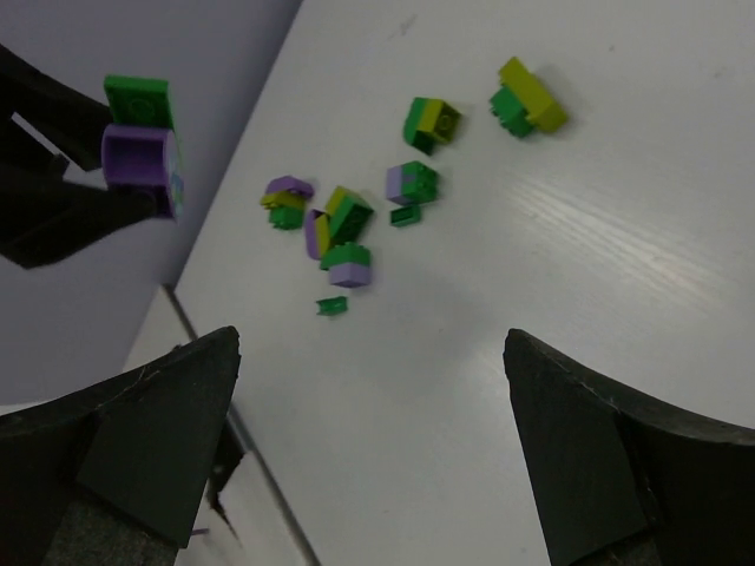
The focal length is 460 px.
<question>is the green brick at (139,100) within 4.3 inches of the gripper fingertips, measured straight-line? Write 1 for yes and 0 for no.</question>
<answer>0</answer>
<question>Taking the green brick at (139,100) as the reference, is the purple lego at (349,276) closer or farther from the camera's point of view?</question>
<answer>farther</answer>
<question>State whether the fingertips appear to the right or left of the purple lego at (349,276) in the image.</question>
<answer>right</answer>
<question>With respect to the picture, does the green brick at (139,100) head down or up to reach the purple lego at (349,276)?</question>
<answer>down</answer>
